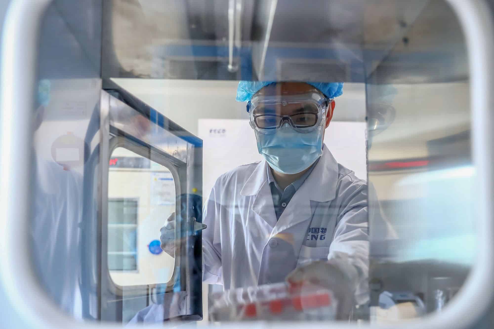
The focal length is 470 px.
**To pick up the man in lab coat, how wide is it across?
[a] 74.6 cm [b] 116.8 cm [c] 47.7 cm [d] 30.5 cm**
c

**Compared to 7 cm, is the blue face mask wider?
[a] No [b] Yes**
b

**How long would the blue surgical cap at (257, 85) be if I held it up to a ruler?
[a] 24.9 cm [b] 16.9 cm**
a

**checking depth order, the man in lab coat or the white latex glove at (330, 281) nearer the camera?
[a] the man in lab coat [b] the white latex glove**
b

